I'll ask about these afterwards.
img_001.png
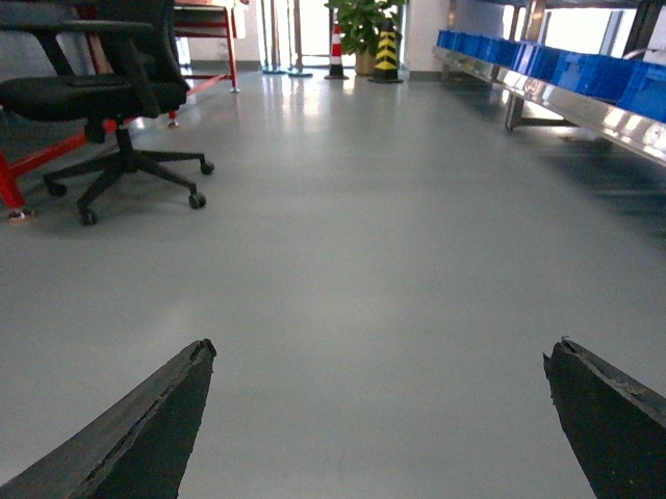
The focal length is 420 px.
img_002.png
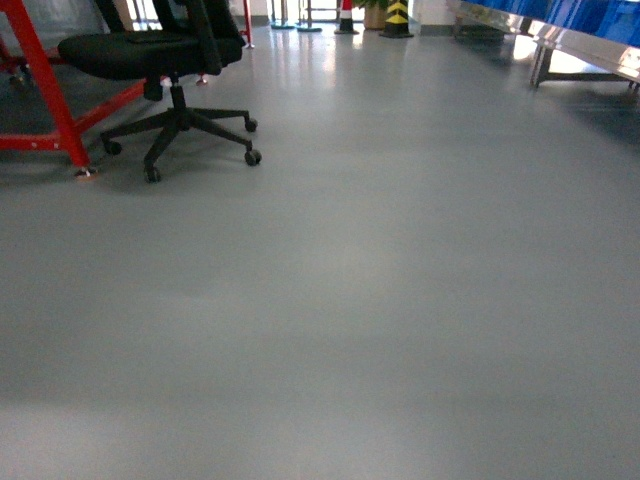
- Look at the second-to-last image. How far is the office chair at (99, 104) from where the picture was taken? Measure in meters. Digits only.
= 1.28
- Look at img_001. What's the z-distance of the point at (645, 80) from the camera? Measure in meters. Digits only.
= 1.33
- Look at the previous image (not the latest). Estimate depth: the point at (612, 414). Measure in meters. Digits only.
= 0.08
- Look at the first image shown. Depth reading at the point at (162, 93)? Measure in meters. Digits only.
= 1.42
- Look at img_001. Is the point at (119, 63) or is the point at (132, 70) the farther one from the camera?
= point at (119, 63)
